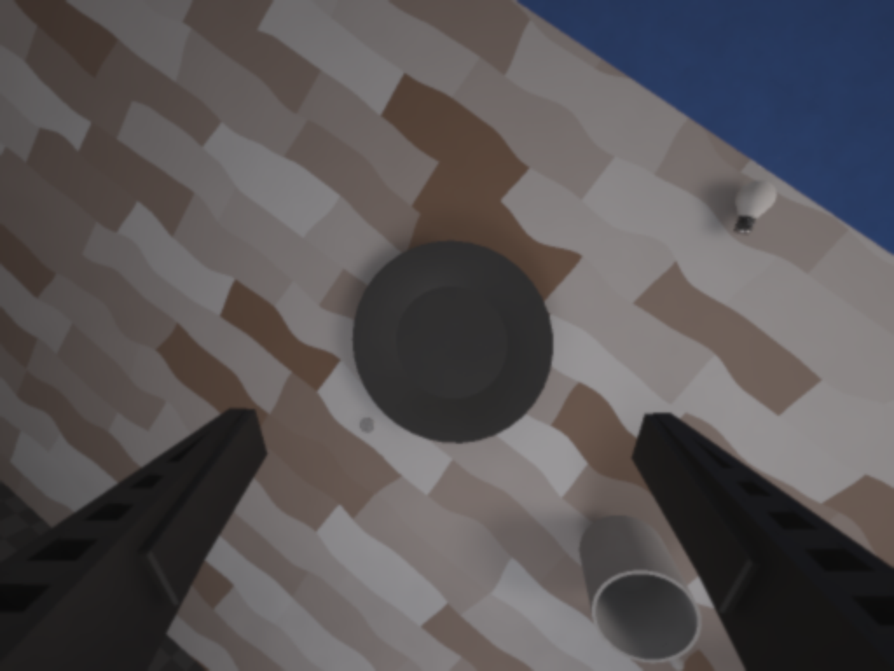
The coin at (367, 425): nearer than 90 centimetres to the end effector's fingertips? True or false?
true
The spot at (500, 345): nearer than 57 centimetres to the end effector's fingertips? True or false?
true
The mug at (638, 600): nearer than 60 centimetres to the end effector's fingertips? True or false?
true
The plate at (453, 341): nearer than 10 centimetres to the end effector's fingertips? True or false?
false
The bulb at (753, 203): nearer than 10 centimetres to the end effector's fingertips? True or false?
false
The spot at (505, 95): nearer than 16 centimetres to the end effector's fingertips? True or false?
false
